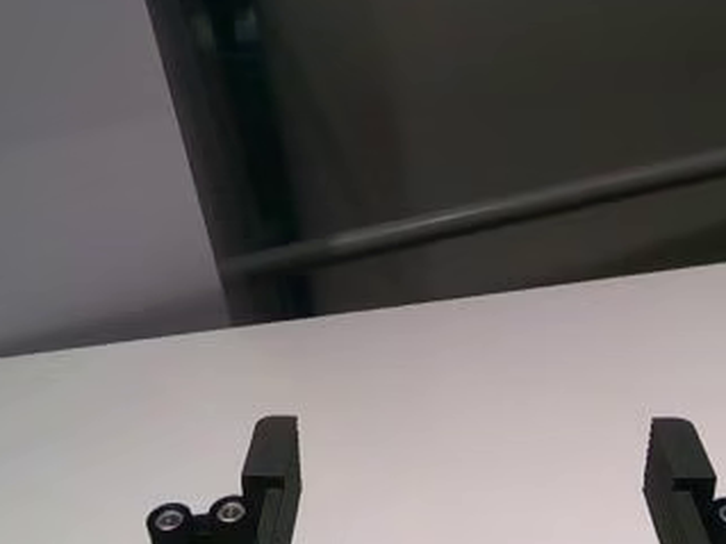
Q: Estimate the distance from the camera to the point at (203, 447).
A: 14.2 inches
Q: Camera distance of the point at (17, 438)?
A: 15.8 inches
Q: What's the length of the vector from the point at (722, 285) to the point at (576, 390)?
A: 3.6 inches
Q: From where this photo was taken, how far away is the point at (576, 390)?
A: 13.1 inches
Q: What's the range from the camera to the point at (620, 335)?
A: 14.1 inches
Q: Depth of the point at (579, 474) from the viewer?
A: 11.6 inches
